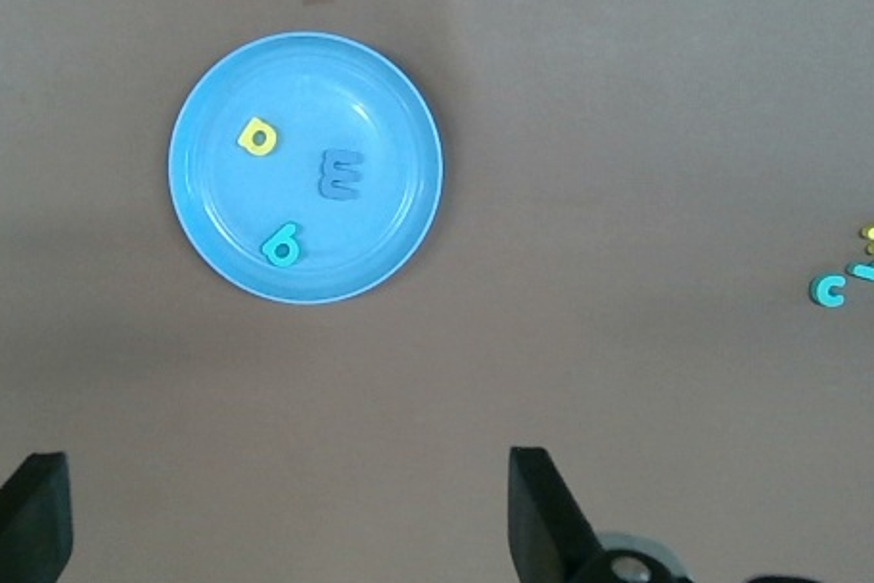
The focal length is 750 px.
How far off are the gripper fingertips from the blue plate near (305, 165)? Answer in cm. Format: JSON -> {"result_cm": 39.9}
